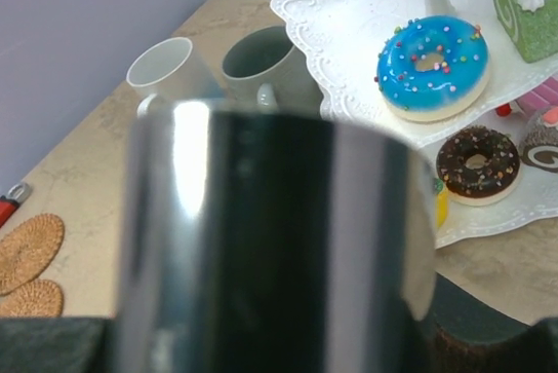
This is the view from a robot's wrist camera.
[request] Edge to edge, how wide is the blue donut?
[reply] From the image, the width of the blue donut is estimated at 2.5 in.
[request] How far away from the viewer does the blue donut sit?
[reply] From the viewpoint of this photo, the blue donut is 9.7 in away.
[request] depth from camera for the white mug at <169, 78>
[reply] The estimated depth of the white mug at <169, 78> from the camera is 19.3 in.
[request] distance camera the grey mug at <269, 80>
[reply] The camera depth at the grey mug at <269, 80> is 17.2 in.
